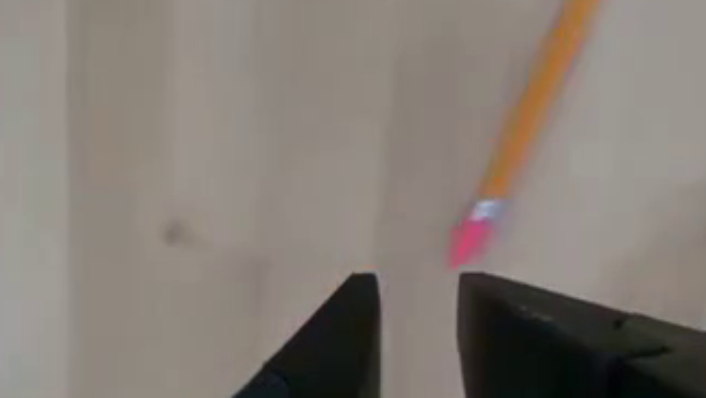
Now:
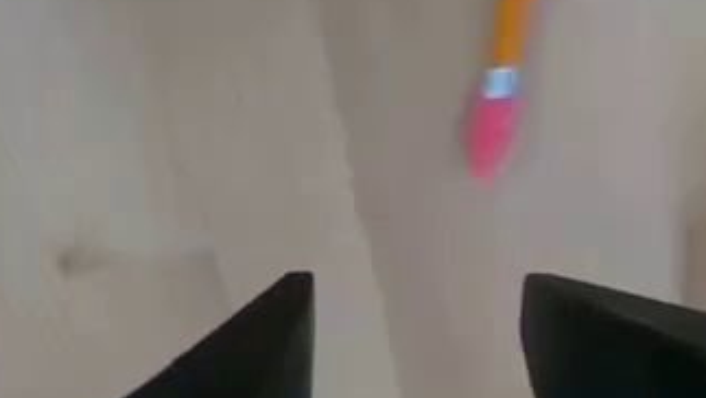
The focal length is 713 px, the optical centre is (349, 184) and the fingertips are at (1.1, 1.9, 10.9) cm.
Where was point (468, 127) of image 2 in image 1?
[456, 232]
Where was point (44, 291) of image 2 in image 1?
[150, 247]
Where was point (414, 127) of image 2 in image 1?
[421, 220]
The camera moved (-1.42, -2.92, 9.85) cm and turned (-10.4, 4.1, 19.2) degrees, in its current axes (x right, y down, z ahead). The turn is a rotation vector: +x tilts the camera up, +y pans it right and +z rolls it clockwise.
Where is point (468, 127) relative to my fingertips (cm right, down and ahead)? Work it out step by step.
Same point in image 1: (456, 232)
Lens distortion: small
Without the rotation = (456, 232) rotated by (10.4, -4.1, -19.2) degrees = (394, 75)
Shift in x = 394 − 468 = -74 px
Pixels from centre = 394 − 349 = 45 px
Depth = (focal length × move right − pixels from centre × move ahead) / shift = (713 × (-1.42) − 45 × 9.85) / (-74) = (-1012.46 − 443.25) / (-74) = -1455.71 / (-74) = 19.7 cm
Right of the camera = (x − centre x) × depth / focal length = (468 − 349) × 19.7 / 713 = 3.3 cm
Down from the camera = (y − centre y) × depth / focal length = (127 − 184) × 19.7 / 713 = -1.6 cm
From the fingertips = (right, down, depth) − fingertips = (3.3, -1.6, 19.7) − (1.1, 1.9, 10.9) = (2.2, -3.5, 8.8) cm
Between the fingers? no
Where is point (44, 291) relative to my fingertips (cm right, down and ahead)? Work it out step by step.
Same point in image 1: (150, 247)
Lens distortion: small
Without the rotation = (150, 247) rotated by (10.4, -4.1, -19.2) degrees = (107, 191)
Shift in y = 191 − 291 = -100 px
Pixels from centre = 191 − 184 = 7 px
Depth = (focal length × move down − pixels from centre × move ahead) / shift = (713 × (-2.92) − 7 × 9.85) / (-100) = (-2081.96 − 68.95) / (-100) = -2150.91 / (-100) = 21.5 cm
Right of the camera = (x − centre x) × depth / focal length = (44 − 349) × 21.5 / 713 = -9.2 cm
Down from the camera = (y − centre y) × depth / focal length = (291 − 184) × 21.5 / 713 = 3.2 cm
From the fingertips = (right, down, depth) − fingertips = (-9.2, 3.2, 21.5) − (1.1, 1.9, 10.9) = (-10.3, 1.3, 10.6) cm
Between the fingers? no
